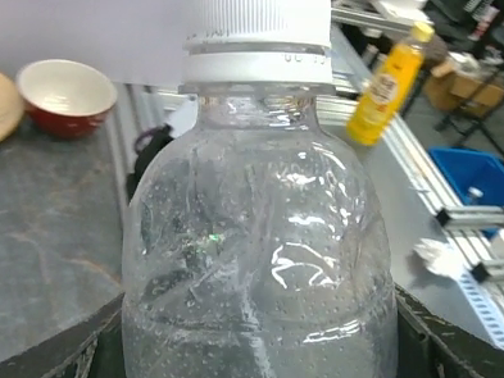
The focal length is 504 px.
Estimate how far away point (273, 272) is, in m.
0.09
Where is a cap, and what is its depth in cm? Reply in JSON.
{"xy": [255, 3], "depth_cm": 8.6}
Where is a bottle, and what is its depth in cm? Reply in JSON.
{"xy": [258, 300], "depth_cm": 8.7}
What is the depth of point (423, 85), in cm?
305.9
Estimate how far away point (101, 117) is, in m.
0.64
